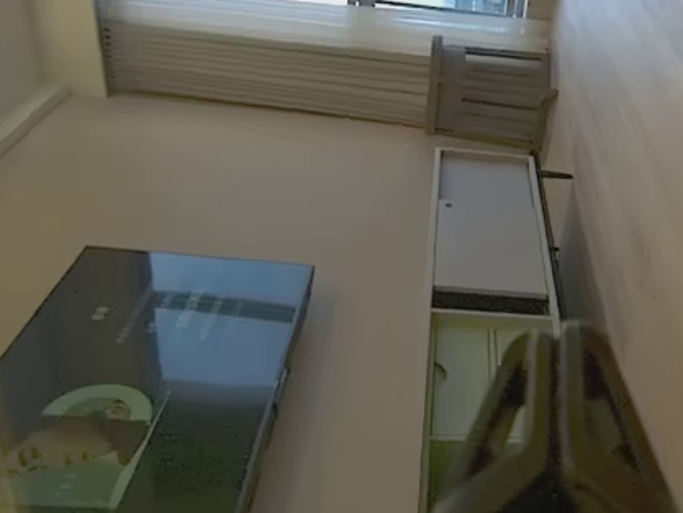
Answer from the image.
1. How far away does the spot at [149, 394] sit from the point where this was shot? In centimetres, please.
232.6 cm.
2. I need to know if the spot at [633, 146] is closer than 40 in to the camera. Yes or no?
No.
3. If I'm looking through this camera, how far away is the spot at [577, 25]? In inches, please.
118.1 in.
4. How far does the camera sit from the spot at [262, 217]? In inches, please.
130.7 in.
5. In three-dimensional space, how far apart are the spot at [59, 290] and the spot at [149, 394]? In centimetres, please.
61.0 cm.
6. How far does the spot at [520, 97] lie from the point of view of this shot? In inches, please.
144.5 in.
